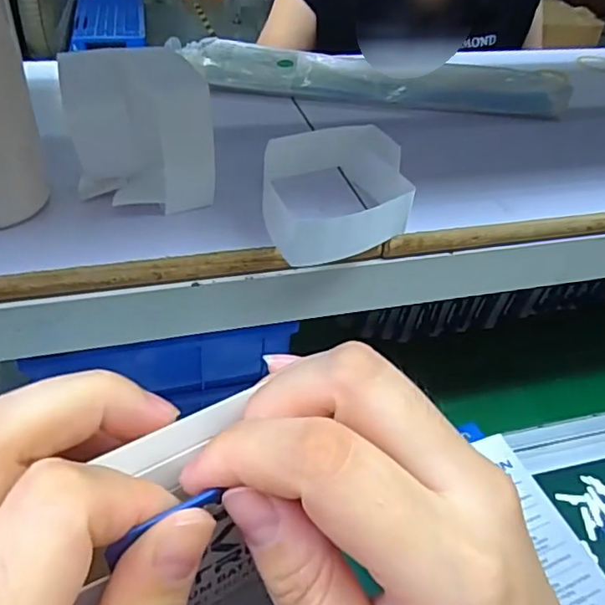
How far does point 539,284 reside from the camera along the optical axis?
1.279 ft

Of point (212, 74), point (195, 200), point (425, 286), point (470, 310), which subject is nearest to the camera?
point (195, 200)

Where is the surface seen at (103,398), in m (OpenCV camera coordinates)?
(-0.045, 0.022, 0.130)

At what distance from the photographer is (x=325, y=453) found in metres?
0.124

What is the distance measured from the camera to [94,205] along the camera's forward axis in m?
0.332

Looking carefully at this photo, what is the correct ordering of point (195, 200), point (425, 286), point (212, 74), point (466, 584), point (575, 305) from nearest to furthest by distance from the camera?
point (466, 584)
point (195, 200)
point (425, 286)
point (212, 74)
point (575, 305)

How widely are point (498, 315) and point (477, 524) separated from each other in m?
0.502

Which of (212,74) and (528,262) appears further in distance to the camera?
(212,74)

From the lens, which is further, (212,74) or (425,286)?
(212,74)

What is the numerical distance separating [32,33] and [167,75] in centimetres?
77.5

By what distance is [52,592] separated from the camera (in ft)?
0.354

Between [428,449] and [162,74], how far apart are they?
22.7 cm

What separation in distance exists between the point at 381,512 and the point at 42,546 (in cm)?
6.6

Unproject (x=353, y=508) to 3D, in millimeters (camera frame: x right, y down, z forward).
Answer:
(10, 42, 121)

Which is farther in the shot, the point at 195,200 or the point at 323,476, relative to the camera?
the point at 195,200

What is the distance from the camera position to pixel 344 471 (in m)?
0.122

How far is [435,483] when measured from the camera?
0.133 m

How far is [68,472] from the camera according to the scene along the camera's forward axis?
0.116 meters

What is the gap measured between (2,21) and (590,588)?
44.8 centimetres

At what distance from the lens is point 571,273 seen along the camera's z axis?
395 millimetres

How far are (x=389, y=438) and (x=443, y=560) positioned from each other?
27mm

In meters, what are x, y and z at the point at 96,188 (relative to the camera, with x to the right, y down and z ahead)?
(-0.123, -0.068, 0.334)

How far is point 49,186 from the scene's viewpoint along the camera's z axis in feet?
1.060
